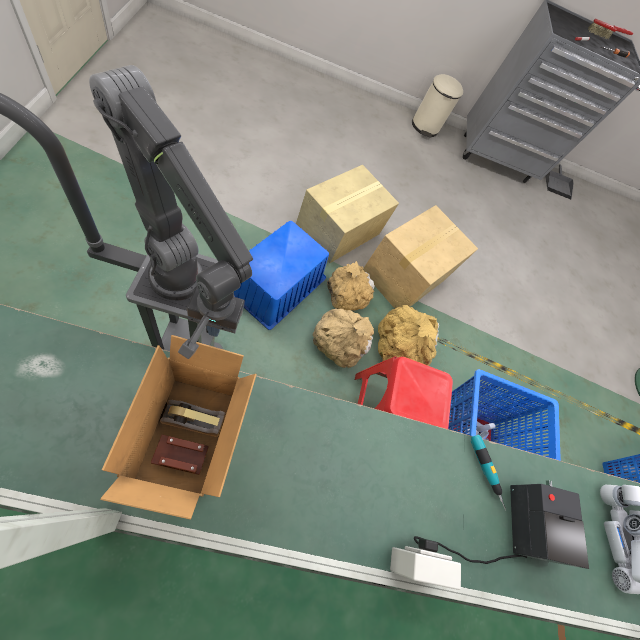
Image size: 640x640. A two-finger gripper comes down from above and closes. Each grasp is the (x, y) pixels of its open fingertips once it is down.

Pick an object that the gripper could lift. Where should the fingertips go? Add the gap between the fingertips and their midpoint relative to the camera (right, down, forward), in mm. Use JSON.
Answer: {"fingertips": [[430, 587], [431, 546]], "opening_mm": 83, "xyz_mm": [264, 588, 884]}

